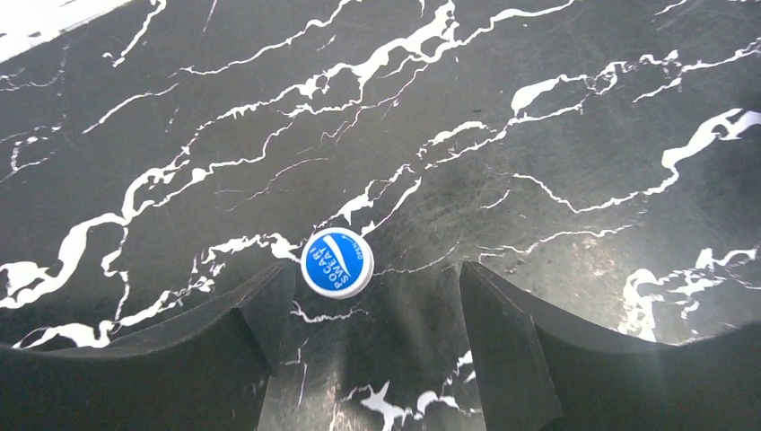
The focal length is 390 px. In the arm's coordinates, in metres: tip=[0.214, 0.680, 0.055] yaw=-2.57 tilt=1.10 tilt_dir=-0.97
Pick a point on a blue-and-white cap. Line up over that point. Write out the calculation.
Blue-and-white cap: at (336, 255)
Spot straight below the gripper: (380, 275)
Gap right in the picture ≈ -0.018 m
Gap up in the picture ≈ 0.007 m
Picture right, in the arm's axes = (cos(yaw), sin(yaw)) = (cos(-2.57), sin(-2.57)) = (-0.841, -0.541)
Picture up, in the arm's axes = (-sin(yaw), cos(yaw)) = (0.541, -0.841)
Move = gap right × picture right + gap up × picture up = -0.018 × (-0.841, -0.541) + 0.007 × (0.541, -0.841) = (0.019, 0.004) m
Goal = tip + move = (0.214, 0.680) + (0.019, 0.004) = (0.233, 0.684) m
Length of the move = √(0.019² + 0.004²) = 0.019 m
Already lined up (within 0.02 m)? 0.019 < 0.02, so yes
